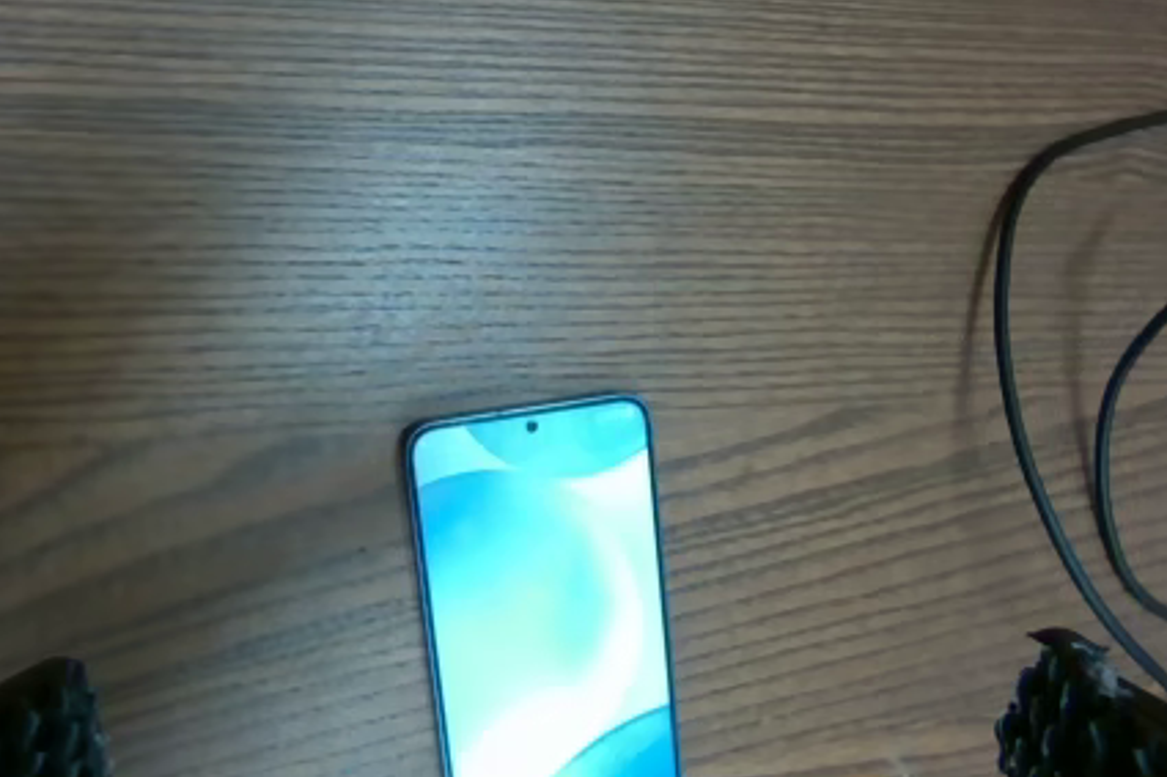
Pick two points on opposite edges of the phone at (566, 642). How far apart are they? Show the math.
Physical size ~ 7.3 cm
Edge pixels: (432, 656), (664, 633)
Size in pixels = sqrt((664 - 432)**2 + (656 - 633)**2) = 233 px
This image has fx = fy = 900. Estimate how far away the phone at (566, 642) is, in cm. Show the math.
Depth = focal length * physical size / size in pixels = 900 * 7.3 / 233 = 28.2 cm
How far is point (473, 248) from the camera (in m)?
0.261
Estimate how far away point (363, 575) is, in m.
0.260
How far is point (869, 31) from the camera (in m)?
0.292
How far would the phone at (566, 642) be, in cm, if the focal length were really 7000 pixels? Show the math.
Depth = focal length * physical size / size in pixels = 7000 * 7.3 / 233 = 219.3 cm
